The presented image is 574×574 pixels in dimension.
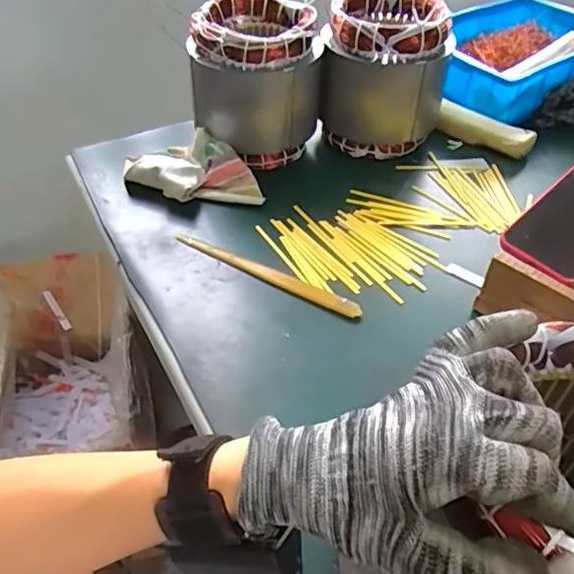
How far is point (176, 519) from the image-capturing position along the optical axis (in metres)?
0.266

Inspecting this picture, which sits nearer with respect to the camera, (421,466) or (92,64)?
(421,466)

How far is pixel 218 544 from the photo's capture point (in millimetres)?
285

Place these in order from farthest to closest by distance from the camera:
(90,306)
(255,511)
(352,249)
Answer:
(90,306)
(352,249)
(255,511)

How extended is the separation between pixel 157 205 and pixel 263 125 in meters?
0.154

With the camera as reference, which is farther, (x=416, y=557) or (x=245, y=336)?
(x=245, y=336)

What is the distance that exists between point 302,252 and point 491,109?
0.349m

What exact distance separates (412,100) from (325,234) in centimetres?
20.2

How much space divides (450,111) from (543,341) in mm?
486

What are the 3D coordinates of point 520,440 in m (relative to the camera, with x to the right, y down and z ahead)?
(0.094, 0.061, 0.224)

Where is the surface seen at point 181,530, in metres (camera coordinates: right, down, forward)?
(-0.052, 0.119, 0.270)

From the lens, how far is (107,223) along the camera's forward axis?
59.5cm

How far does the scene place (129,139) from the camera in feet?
2.357

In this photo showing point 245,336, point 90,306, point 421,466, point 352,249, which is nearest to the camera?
point 421,466

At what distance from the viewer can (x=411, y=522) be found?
0.742 feet

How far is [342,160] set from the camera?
70.1 cm

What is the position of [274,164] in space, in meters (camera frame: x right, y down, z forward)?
(-0.016, -0.151, 0.671)

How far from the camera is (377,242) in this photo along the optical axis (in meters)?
0.591

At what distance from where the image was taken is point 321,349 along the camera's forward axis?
497mm

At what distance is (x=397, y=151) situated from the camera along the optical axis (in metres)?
0.684

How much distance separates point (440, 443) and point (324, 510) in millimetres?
60

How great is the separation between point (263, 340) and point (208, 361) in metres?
0.054

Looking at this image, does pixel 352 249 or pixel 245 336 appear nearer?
pixel 245 336
